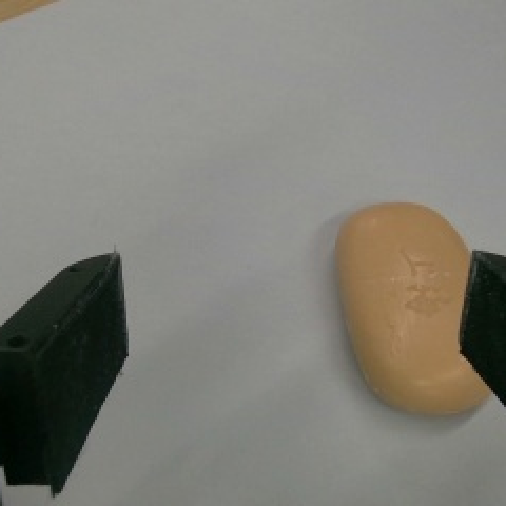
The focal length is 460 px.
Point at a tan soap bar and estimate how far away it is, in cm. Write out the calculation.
Location: (403, 256)
Endpoints: (395, 204), (423, 411)
Size in the image = sqrt((423 - 395)**2 + (411 - 204)**2) = 209 px
Real size ~ 8.5 cm
Distance from the camera = focal length * real size / size in the image = 460 * 8.5 / 209 = 18.7 cm
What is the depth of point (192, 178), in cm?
23.8
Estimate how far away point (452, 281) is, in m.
0.176
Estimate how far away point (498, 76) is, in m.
0.271
